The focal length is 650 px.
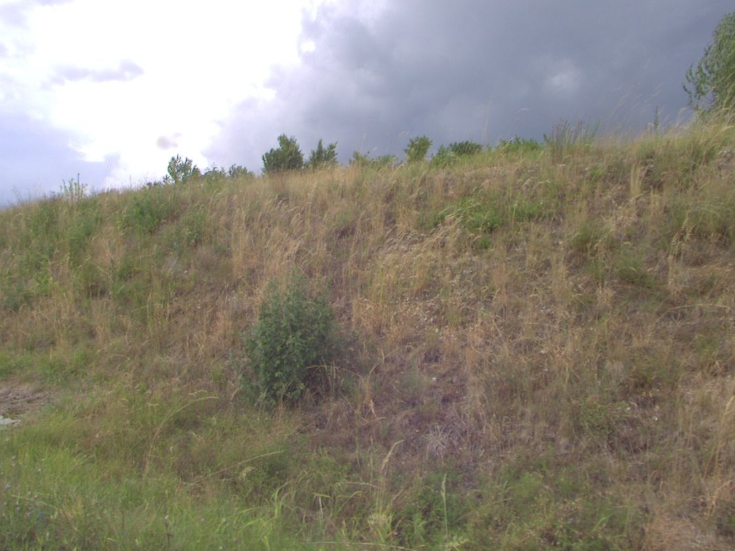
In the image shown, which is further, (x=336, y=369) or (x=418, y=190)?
(x=418, y=190)

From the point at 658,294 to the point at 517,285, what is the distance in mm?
1382

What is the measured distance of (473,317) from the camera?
684 cm

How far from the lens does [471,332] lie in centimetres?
667

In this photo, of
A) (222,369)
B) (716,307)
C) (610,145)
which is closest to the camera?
(716,307)

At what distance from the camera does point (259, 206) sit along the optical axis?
409 inches

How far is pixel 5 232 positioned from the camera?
1425 cm

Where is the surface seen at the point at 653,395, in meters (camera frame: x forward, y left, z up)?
(5.41, -2.29, -0.93)

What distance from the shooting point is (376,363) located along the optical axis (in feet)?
21.9

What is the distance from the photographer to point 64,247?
12.0 meters

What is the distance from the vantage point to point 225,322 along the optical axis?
8042 millimetres

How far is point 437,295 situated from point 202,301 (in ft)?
11.1

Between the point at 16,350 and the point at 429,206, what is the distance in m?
6.21

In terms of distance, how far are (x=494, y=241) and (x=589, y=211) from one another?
3.70 feet

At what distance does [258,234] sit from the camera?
9826mm

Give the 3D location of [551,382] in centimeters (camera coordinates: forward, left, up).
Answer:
(582, -160, -90)

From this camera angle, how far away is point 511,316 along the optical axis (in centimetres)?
679

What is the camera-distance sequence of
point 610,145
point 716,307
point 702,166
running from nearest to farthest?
point 716,307, point 702,166, point 610,145

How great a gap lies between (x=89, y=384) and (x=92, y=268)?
3.14m

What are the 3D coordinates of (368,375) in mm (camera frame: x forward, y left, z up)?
(6587, -1, -968)

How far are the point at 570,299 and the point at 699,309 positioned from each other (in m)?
1.12

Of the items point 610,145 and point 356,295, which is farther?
point 610,145

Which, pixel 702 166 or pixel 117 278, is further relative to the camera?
pixel 117 278
